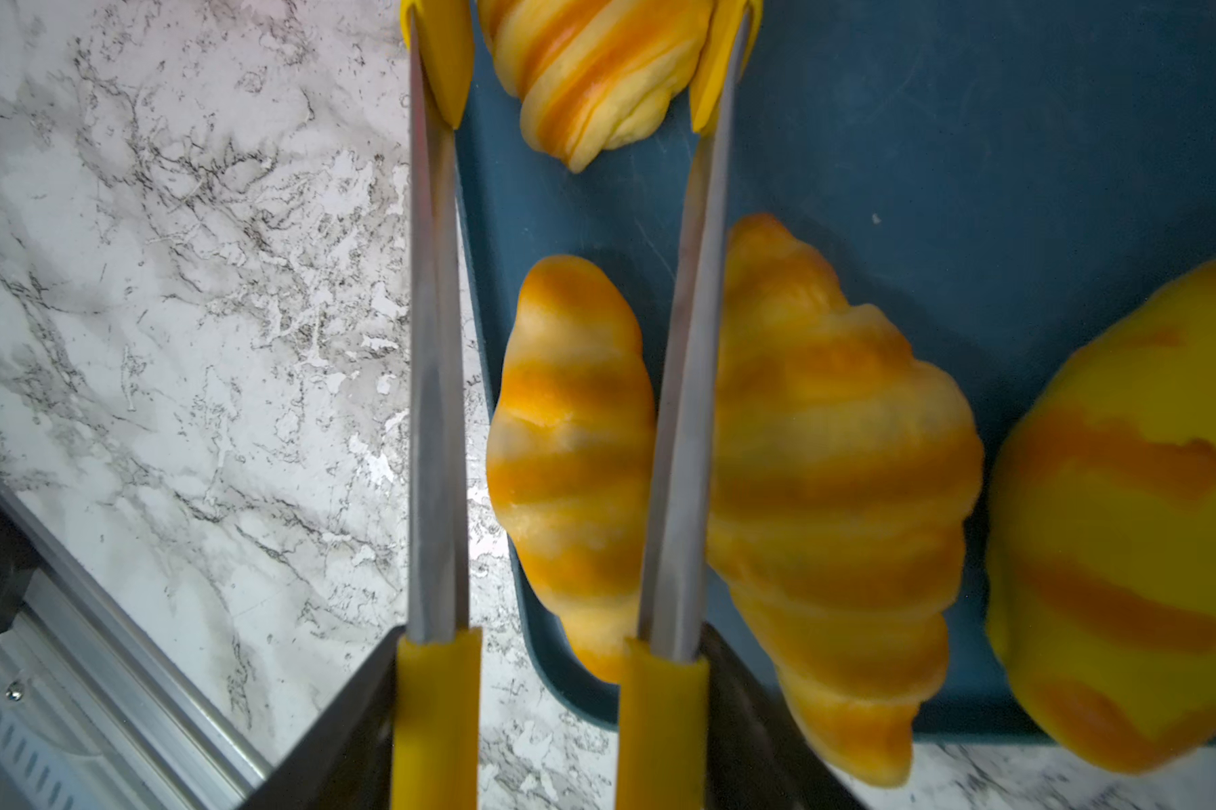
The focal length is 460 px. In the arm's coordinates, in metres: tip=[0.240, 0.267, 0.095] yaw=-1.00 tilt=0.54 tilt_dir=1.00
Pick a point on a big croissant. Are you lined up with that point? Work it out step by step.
Big croissant: at (570, 441)
Where the gripper would land: (588, 580)
Error right in the picture ≈ -0.005 m
Error up in the picture ≈ 0.039 m
Picture right, in the arm's axes = (cos(yaw), sin(yaw)) = (cos(-1.00), sin(-1.00)) = (0.540, -0.841)
Picture up, in the arm's axes = (-sin(yaw), cos(yaw)) = (0.841, 0.540)
Move = error right · picture right + error up · picture up = -0.005 · (0.540, -0.841) + 0.039 · (0.841, 0.540) = (0.030, 0.025) m
New position = tip + move = (0.240, 0.267) + (0.030, 0.025) = (0.270, 0.292) m
Distance to move = √(0.030² + 0.025²) = 0.039 m
Lined up (within 0.02 m)? 0.039 ≥ 0.02, so no
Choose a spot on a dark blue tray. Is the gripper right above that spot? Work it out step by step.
Dark blue tray: at (981, 145)
Where the gripper would land: (588, 580)
Error right in the picture ≈ 0.117 m
Error up in the picture ≈ 0.125 m
Picture right, in the arm's axes = (cos(yaw), sin(yaw)) = (cos(-1.00), sin(-1.00)) = (0.540, -0.841)
Picture up, in the arm's axes = (-sin(yaw), cos(yaw)) = (0.841, 0.540)
Move = error right · picture right + error up · picture up = 0.117 · (0.540, -0.841) + 0.125 · (0.841, 0.540) = (0.168, -0.031) m
New position = tip + move = (0.240, 0.267) + (0.168, -0.031) = (0.408, 0.236) m
Distance to move = √(0.168² + (-0.031)²) = 0.171 m
Lined up (within 0.02 m)? 0.171 ≥ 0.02, so no
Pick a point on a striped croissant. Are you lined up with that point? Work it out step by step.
Striped croissant: at (597, 63)
Where the gripper would land: (588, 580)
Error right in the picture ≈ 0.004 m
Error up in the picture ≈ 0.139 m
Picture right, in the arm's axes = (cos(yaw), sin(yaw)) = (cos(-1.00), sin(-1.00)) = (0.540, -0.841)
Picture up, in the arm's axes = (-sin(yaw), cos(yaw)) = (0.841, 0.540)
Move = error right · picture right + error up · picture up = 0.004 · (0.540, -0.841) + 0.139 · (0.841, 0.540) = (0.119, 0.072) m
New position = tip + move = (0.240, 0.267) + (0.119, 0.072) = (0.359, 0.339) m
Distance to move = √(0.119² + 0.072²) = 0.139 m
Lined up (within 0.02 m)? 0.139 ≥ 0.02, so no
